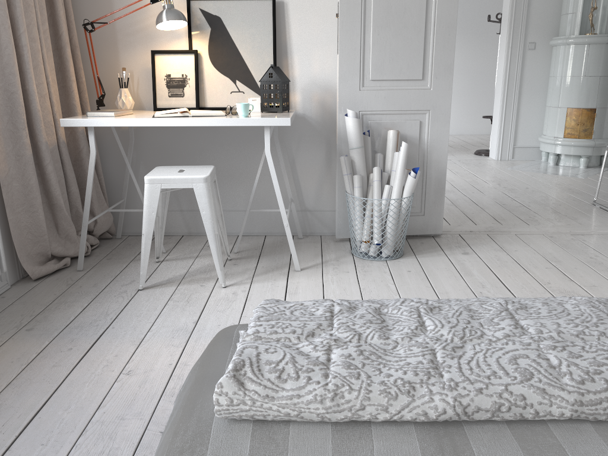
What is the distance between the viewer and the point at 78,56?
2.95 m

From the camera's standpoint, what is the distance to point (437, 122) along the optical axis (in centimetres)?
305

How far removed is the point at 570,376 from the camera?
0.65 meters

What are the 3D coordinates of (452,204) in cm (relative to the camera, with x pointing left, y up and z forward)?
(-115, 17, 409)

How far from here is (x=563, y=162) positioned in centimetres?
574

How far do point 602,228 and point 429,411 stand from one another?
330 cm

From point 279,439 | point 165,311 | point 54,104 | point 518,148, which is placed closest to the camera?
point 279,439

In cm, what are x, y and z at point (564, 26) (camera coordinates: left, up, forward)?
(-272, 208, 549)

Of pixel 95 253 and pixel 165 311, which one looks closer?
pixel 165 311

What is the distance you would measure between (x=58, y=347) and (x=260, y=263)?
1124 mm

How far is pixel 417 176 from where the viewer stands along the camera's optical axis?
279 cm

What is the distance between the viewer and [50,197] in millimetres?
2639

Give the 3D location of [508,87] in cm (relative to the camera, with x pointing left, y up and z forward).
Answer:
(-232, 157, 596)

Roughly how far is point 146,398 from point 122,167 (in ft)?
6.32

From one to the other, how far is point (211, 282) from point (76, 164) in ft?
3.61

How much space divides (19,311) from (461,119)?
7.87 meters

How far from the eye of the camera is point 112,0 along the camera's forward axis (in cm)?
297

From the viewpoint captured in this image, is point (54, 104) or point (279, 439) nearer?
point (279, 439)

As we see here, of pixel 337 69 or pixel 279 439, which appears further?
pixel 337 69

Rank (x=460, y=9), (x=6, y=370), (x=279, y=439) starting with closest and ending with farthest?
(x=279, y=439) < (x=6, y=370) < (x=460, y=9)

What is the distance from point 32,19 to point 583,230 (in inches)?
132

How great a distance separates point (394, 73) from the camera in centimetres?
294

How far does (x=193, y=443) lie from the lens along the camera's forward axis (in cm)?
65
